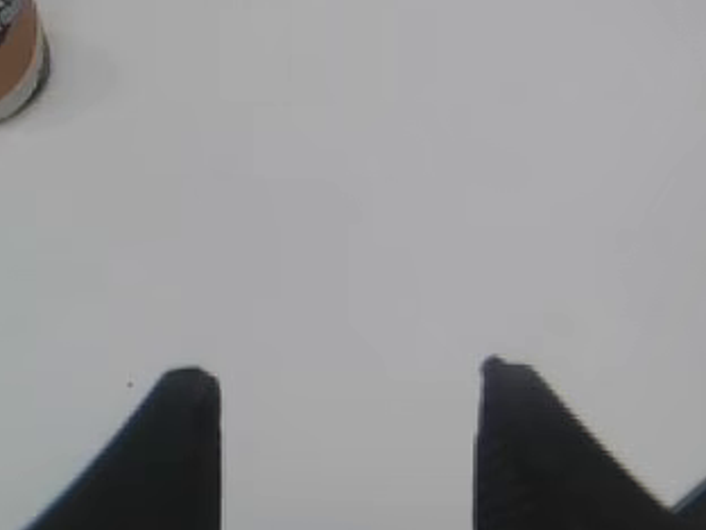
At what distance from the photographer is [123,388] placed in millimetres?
389

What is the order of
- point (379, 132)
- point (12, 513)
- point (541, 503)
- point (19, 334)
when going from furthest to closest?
point (379, 132), point (19, 334), point (12, 513), point (541, 503)

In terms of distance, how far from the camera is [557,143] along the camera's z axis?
1.453 ft

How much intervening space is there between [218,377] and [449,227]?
0.339 feet

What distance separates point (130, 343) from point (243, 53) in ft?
0.476

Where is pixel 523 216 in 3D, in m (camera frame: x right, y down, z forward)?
(0.065, -0.019, 0.425)

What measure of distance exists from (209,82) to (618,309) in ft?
0.628

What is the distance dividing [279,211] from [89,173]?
80mm

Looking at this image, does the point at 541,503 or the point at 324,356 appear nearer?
the point at 541,503

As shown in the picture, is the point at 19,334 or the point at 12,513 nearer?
the point at 12,513

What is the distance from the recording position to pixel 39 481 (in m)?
0.372

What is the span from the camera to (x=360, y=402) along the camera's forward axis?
384 millimetres

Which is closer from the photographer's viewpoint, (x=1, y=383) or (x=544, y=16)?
(x=1, y=383)

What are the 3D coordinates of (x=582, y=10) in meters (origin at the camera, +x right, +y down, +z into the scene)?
(0.101, -0.112, 0.483)

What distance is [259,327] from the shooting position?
400 mm

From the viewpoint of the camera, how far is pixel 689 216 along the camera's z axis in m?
0.423

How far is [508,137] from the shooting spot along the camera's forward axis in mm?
445

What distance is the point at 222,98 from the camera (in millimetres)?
460

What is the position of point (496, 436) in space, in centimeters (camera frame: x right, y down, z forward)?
(1.3, 1.6, 10.7)

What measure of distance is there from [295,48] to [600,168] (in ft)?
0.457

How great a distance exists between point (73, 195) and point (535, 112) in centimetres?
18.8

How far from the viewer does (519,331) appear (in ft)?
1.306

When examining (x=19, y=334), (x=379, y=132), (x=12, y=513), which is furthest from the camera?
(x=379, y=132)
